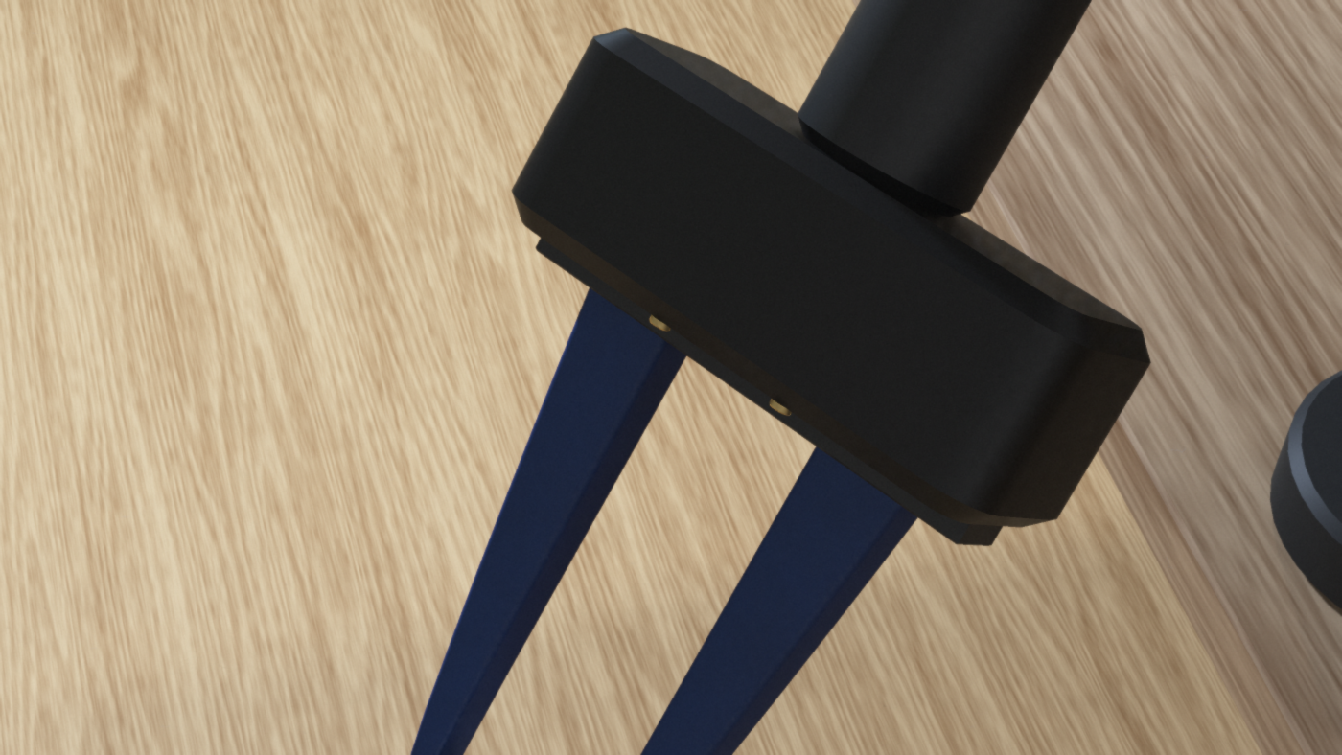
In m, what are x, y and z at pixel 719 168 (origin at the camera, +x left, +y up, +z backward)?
(-0.010, 0.043, -0.527)

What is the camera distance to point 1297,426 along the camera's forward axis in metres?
0.981

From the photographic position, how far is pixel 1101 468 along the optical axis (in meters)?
1.977

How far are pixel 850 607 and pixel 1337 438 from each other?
35.30 inches

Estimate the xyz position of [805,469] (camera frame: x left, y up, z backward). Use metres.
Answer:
(-0.028, -0.019, -0.534)

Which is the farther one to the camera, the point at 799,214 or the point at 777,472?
the point at 777,472

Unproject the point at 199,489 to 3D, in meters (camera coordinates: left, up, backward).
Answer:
(0.344, -0.081, -1.876)

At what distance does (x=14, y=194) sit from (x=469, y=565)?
1.756 feet

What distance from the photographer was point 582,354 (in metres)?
0.564

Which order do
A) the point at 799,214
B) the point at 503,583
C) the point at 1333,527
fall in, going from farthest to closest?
1. the point at 1333,527
2. the point at 503,583
3. the point at 799,214

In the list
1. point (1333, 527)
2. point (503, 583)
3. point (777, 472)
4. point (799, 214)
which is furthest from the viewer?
point (777, 472)

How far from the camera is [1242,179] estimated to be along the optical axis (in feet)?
3.735

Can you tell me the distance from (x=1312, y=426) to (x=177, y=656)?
0.993m

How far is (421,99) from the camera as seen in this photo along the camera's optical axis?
221.9 cm

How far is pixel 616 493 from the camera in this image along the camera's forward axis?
1.911 meters

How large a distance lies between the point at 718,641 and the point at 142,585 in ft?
4.344

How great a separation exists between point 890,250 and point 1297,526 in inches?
19.81

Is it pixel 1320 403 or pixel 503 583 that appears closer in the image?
pixel 503 583

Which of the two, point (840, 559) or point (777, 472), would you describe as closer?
point (840, 559)

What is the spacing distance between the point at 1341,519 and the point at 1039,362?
1.609 feet

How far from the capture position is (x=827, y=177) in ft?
1.694

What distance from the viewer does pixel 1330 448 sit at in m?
0.972

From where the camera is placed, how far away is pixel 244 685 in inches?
69.01
